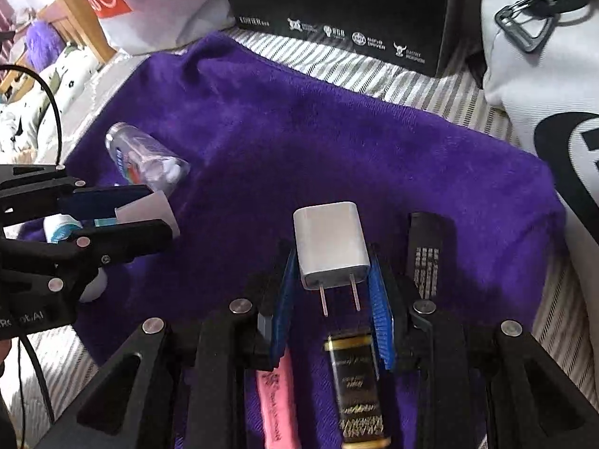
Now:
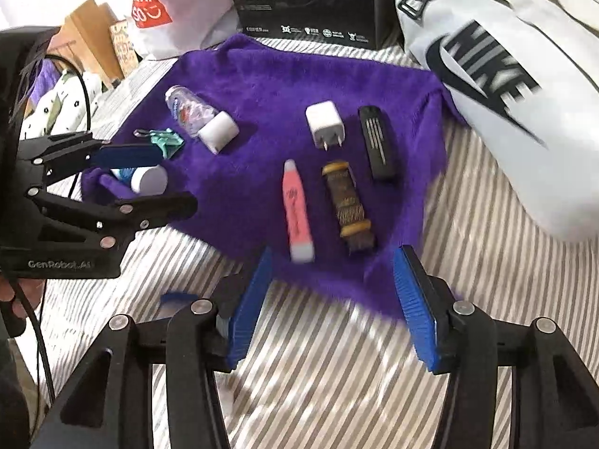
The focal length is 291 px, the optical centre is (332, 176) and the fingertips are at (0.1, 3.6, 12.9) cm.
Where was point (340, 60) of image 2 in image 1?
[378, 106]
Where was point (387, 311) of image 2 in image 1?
out of view
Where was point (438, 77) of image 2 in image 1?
[553, 179]
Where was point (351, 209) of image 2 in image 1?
[364, 420]
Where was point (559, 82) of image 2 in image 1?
out of view
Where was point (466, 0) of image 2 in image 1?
out of view
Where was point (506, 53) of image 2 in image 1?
out of view
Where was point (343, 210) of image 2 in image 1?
[351, 419]
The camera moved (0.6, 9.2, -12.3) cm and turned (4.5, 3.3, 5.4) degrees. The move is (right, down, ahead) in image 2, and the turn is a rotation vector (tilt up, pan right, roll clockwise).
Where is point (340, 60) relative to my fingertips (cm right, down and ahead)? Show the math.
Same point in image 1: (378, 106)
Lens distortion: too large to triangulate
Depth ≈ 27.6 cm
Right of the camera ≈ 0.8 cm
Down from the camera ≈ -11.7 cm
Offset = (right, down, depth) - fingertips = (0.8, -11.7, 27.6) - (0.1, 3.6, 12.9) = (0.7, -15.3, 14.7) cm
Between the fingers? no
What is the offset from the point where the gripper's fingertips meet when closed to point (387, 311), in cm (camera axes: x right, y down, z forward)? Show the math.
Same point in image 1: out of view, so can't triangulate
Depth ≈ 15.5 cm
Right of the camera ≈ 3.2 cm
Down from the camera ≈ 7.9 cm
Offset = (right, down, depth) - fingertips = (3.2, 7.9, 15.5) - (0.1, 3.6, 12.9) = (3.1, 4.3, 2.6) cm
Between the fingers? no
